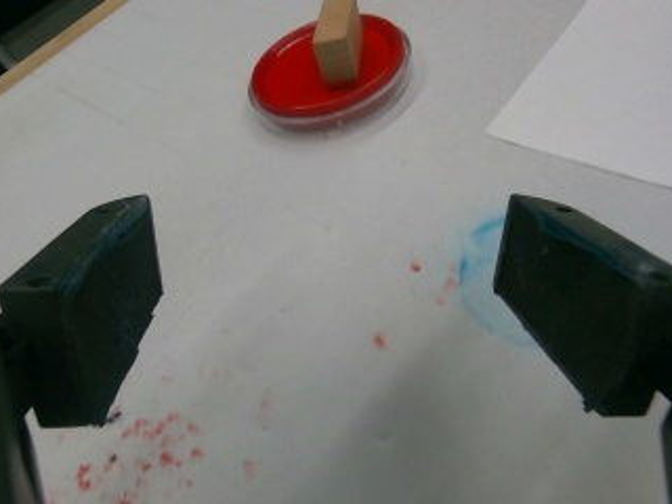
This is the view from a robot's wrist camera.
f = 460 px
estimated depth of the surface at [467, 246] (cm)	16
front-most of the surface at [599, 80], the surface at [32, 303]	surface at [32, 303]
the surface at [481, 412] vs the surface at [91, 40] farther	surface at [91, 40]
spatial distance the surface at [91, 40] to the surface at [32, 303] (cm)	36
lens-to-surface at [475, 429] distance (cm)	13
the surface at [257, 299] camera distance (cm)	17
